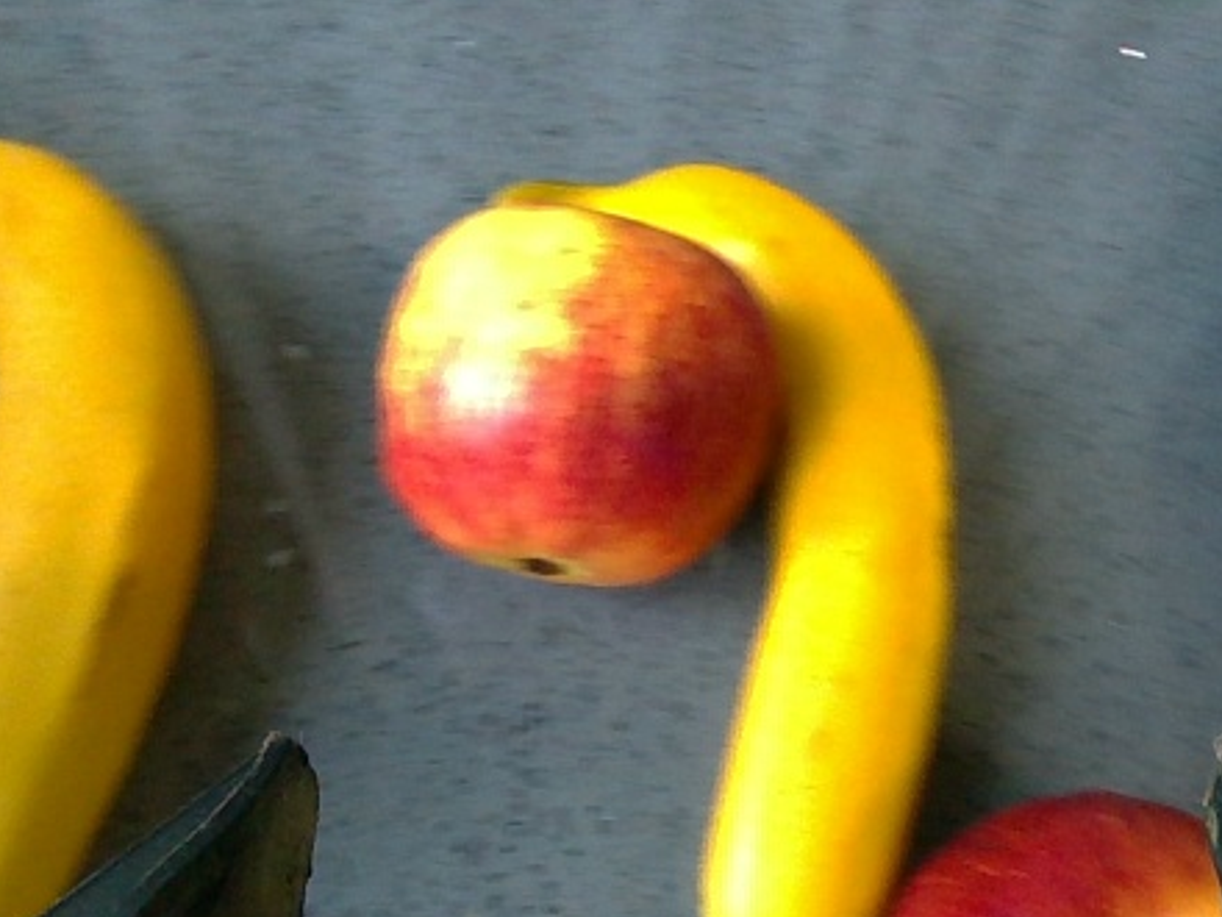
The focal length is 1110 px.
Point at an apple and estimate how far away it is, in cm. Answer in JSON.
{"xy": [579, 365], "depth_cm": 18.0}
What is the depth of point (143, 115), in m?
0.277
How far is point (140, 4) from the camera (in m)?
0.291
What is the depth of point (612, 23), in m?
0.309
